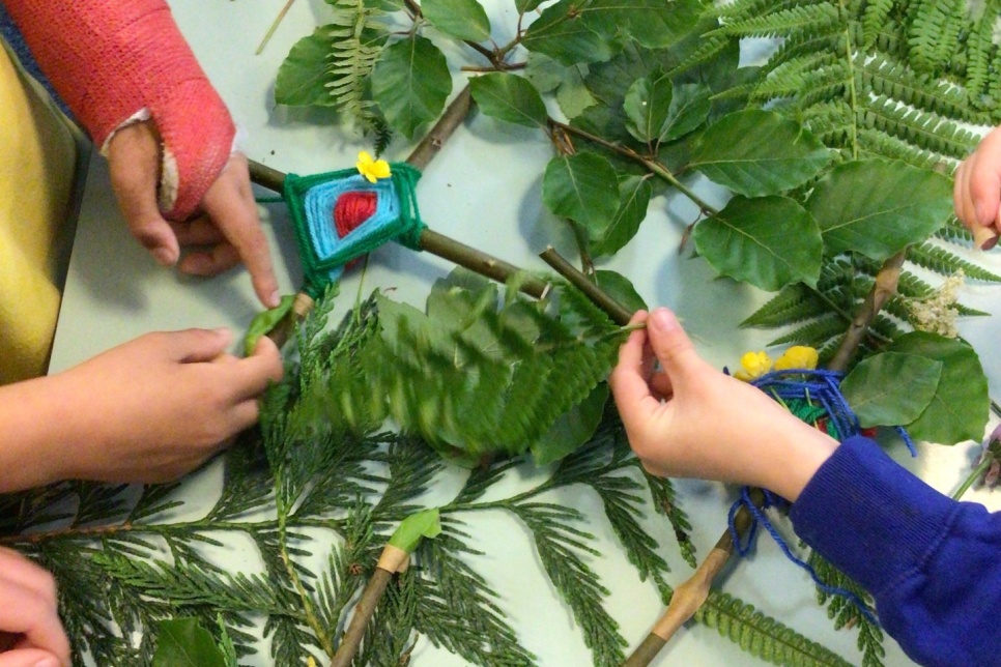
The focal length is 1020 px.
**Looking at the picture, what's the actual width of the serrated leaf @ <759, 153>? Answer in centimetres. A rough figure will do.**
4 centimetres.

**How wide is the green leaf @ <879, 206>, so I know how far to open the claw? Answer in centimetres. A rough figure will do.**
5 centimetres.

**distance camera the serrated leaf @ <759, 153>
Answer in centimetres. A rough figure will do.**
51 centimetres.

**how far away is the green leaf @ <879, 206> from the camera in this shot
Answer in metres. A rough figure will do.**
0.50 metres.

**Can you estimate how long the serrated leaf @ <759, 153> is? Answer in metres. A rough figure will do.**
0.07 metres.

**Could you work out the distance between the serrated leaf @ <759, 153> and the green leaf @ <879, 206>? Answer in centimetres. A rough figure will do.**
6 centimetres.

